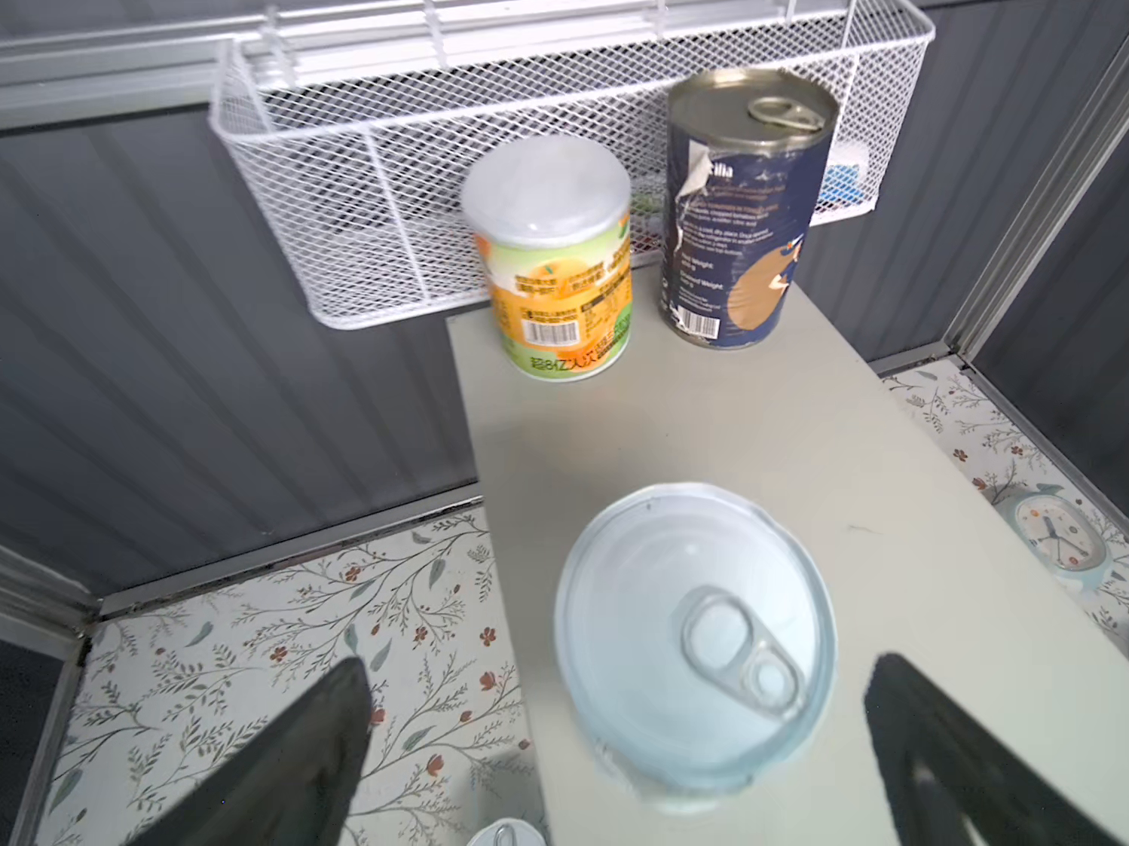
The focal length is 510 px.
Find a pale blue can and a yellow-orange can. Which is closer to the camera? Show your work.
Pale blue can: at (695, 640), depth ≈ 13.5 cm
Yellow-orange can: at (552, 256), depth ≈ 21.4 cm
Comparison: 13.5 < 21.4
Answer: pale blue can
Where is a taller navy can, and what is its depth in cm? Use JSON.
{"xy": [744, 207], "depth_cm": 22.1}
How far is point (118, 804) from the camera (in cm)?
44.6
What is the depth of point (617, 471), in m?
0.237
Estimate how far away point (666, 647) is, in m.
0.134
